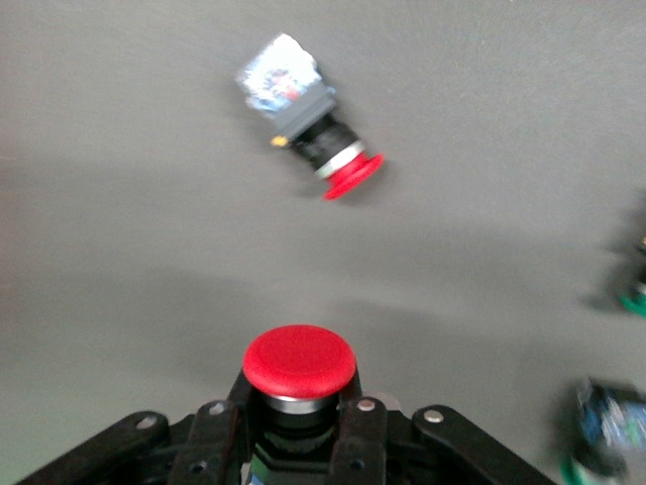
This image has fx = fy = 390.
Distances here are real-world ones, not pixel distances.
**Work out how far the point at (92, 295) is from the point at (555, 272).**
about 29.9 cm

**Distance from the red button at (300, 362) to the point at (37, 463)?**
about 30.6 cm

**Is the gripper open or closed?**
The gripper appears to be closed around an object.

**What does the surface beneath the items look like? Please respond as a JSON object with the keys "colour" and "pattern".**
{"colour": "grey", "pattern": "plain"}

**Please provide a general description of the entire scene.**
A black gripper at the bottom of the image holds a push button with a round red cap. Another red-capped button, with a shiny silver wrapping at its other end, lies on a plain grey surface further away. Parts of other objects with green portions are visible along the right edge.

